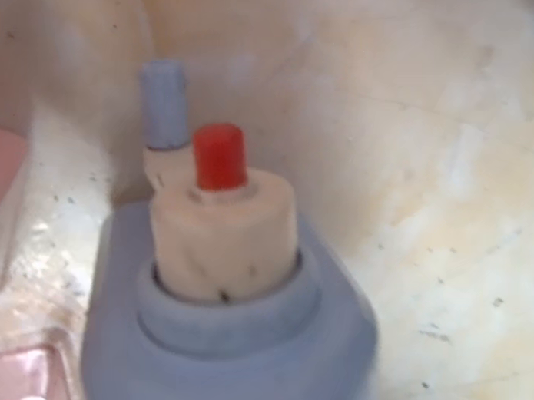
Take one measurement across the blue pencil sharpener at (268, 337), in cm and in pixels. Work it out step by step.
True size ≈ 5.2 cm
Opposite edges: (84, 337), (377, 337)
Size in the image = 377 − 84 = 293 px
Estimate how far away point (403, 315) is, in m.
0.191
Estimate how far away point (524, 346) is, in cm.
21.2
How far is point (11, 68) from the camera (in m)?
0.134
